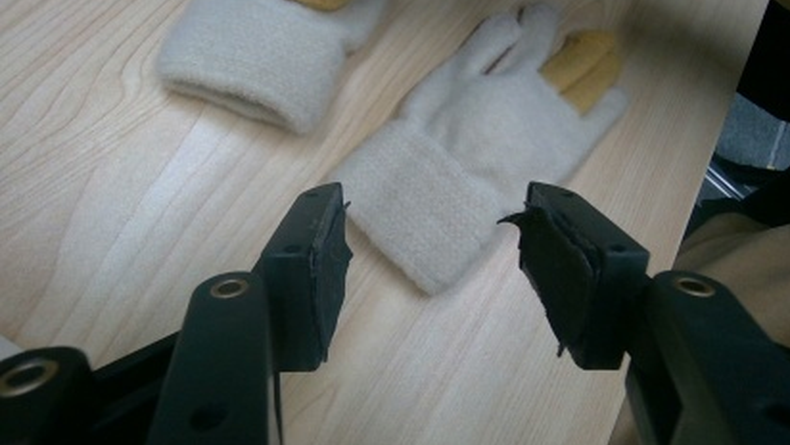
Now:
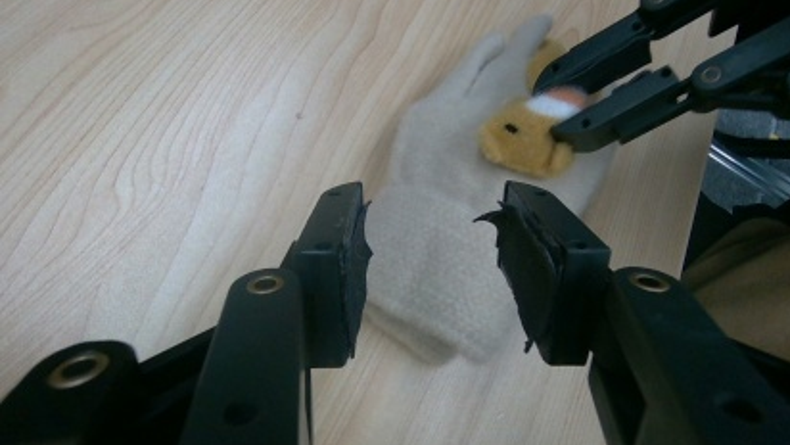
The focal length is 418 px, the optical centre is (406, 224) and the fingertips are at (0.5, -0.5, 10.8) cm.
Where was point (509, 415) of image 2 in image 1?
[495, 356]
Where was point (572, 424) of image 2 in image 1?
[556, 374]
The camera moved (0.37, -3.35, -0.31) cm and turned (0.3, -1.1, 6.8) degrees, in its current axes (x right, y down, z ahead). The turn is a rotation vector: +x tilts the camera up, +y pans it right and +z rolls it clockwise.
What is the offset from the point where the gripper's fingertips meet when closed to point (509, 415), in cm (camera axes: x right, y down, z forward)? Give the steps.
Same point in image 1: (495, 356)
Lens distortion: small
Without the rotation = (495, 356) rotated by (-0.3, 1.1, -6.8) degrees = (519, 347)
Parallax in y = 347 - 415 = -68 px
Pixels from centre = 347 - 224 = 123 px
Depth = (focal length * move down - pixels from centre * move ahead) / parallax = (418 * (-3.35) - 123 * (-0.31)) / (-68) = (-1400.3 - (-38.13)) / (-68) = -1362.17 / (-68) = 20.0 cm
Right of the camera = (x - centre x) * depth / focal length = (509 - 406) * 20.0 / 418 = 4.9 cm
Down from the camera = (y - centre y) * depth / focal length = (415 - 224) * 20.0 / 418 = 9.1 cm
Offset = (right, down, depth) - fingertips = (4.9, 9.1, 20.0) - (0.5, -0.5, 10.8) = (4.4, 9.6, 9.2) cm
Between the fingers? no
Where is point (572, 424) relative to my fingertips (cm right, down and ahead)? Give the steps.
Same point in image 1: (556, 374)
Lens distortion: small
Without the rotation = (556, 374) rotated by (-0.3, 1.1, -6.8) degrees = (582, 358)
Parallax in y = 358 - 424 = -66 px
Pixels from centre = 358 - 224 = 134 px
Depth = (focal length * move down - pixels from centre * move ahead) / parallax = (418 * (-3.35) - 134 * (-0.31)) / (-66) = (-1400.3 - (-41.54)) / (-66) = -1358.76 / (-66) = 20.6 cm
Right of the camera = (x - centre x) * depth / focal length = (572 - 406) * 20.6 / 418 = 8.2 cm
Down from the camera = (y - centre y) * depth / focal length = (424 - 224) * 20.6 / 418 = 9.9 cm
Offset = (right, down, depth) - fingertips = (8.2, 9.9, 20.6) - (0.5, -0.5, 10.8) = (7.7, 10.4, 9.8) cm
Between the fingers? no
